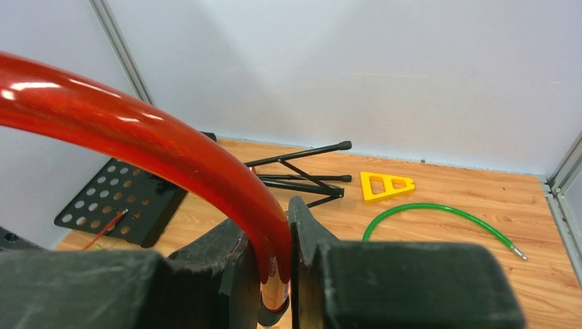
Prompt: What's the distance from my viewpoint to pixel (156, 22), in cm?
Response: 79.4 cm

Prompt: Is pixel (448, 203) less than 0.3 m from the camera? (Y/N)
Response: N

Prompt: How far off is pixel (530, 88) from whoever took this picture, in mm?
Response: 606 mm

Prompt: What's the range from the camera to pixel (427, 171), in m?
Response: 0.769 m

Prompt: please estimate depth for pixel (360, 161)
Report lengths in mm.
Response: 825 mm

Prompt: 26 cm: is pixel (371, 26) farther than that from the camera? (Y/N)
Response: Y

